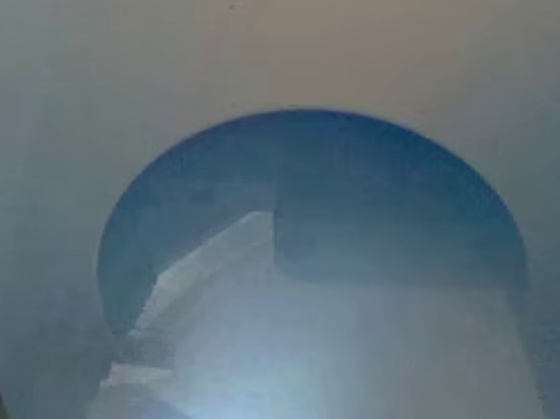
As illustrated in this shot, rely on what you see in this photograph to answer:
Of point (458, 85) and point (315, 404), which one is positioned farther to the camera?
point (315, 404)

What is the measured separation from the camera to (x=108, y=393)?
0.081 meters

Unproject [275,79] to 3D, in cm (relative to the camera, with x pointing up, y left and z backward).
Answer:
(1.1, 0.0, -6.1)

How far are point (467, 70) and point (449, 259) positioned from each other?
0.064ft

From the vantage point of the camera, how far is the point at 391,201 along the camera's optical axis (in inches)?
2.62

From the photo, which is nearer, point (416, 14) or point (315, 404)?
point (416, 14)

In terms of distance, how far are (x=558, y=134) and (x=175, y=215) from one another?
35mm

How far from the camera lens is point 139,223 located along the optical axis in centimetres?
7.0

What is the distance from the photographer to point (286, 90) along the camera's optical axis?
61 mm

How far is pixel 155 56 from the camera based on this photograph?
0.061 m

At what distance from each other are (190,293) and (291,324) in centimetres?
1.1

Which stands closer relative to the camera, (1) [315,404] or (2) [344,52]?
(2) [344,52]

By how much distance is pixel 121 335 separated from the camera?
0.253ft

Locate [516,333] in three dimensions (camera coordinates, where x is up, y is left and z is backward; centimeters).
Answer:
(-1.3, -2.4, -7.3)

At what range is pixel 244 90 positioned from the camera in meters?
0.062

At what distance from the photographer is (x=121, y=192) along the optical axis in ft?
0.223

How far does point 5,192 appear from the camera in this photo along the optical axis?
6.9cm

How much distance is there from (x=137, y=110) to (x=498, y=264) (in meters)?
0.037

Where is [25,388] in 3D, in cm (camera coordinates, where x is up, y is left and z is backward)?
(-2.0, 2.8, -8.2)

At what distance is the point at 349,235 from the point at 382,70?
1.7 cm

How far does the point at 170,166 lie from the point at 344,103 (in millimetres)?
17
